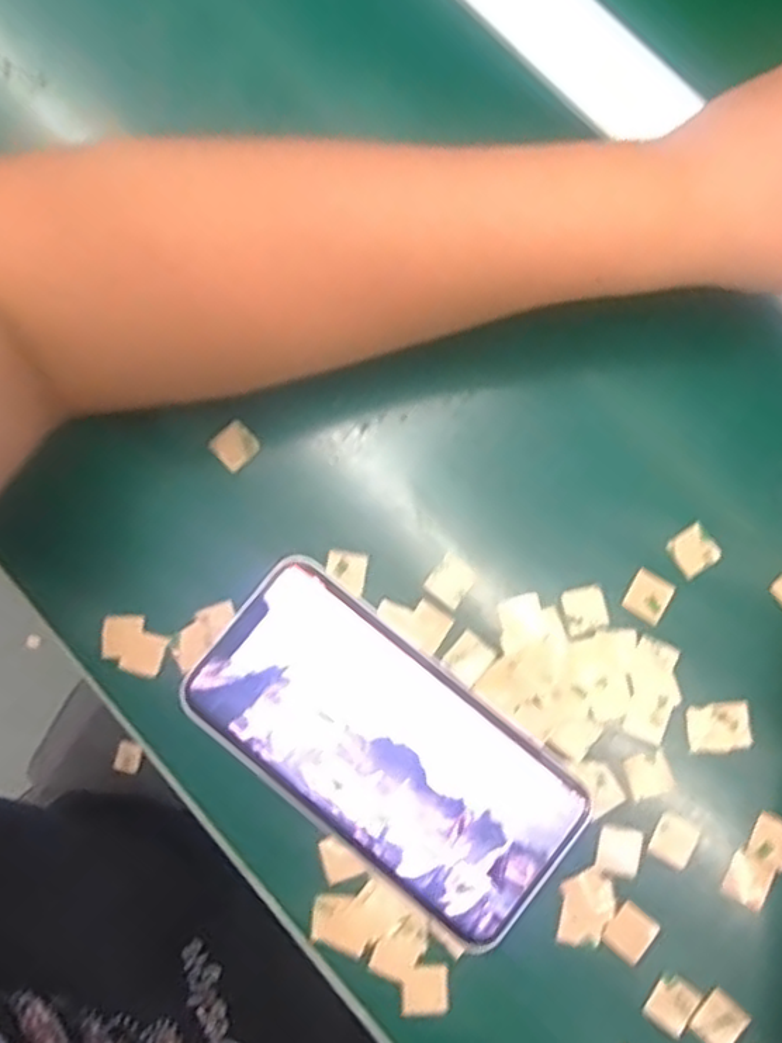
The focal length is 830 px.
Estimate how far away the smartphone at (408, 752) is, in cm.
30.3
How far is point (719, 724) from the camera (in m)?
0.30
